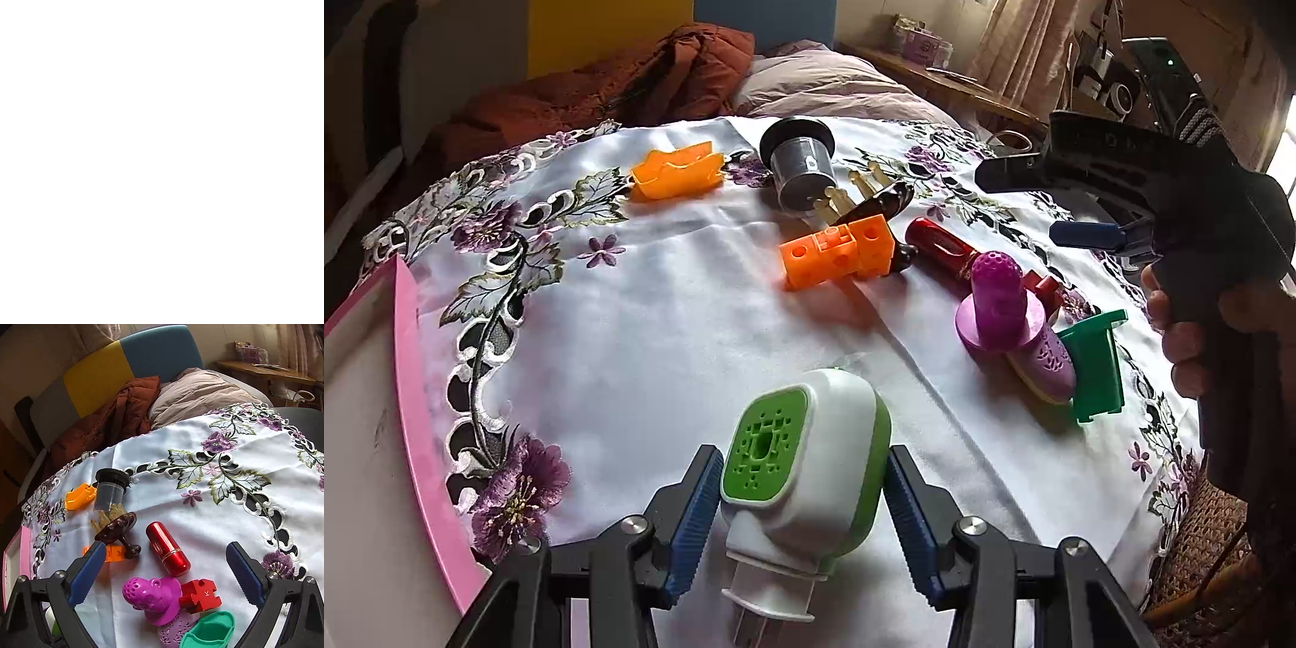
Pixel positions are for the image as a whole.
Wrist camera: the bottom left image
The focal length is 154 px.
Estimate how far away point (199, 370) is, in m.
0.541
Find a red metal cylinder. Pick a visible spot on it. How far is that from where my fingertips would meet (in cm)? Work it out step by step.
Where the fingertips would meet: at (166, 540), depth ≈ 12.9 cm
Red metal cylinder: at (168, 548), depth ≈ 15.9 cm
Forward = object depth - fingertip depth = 15.9 - 12.9 = 3.0 cm
Right of the fingertips ≈ 0.1 cm
Down from the fingertips ≈ 1.7 cm
Total distance = √(forward² + right² + down²) = √(3.0² + 0.1² + 1.7²) = 3.4 cm
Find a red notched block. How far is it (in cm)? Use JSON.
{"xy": [200, 595], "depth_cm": 11.2}
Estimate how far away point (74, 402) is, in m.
0.624
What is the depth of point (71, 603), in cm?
5.2
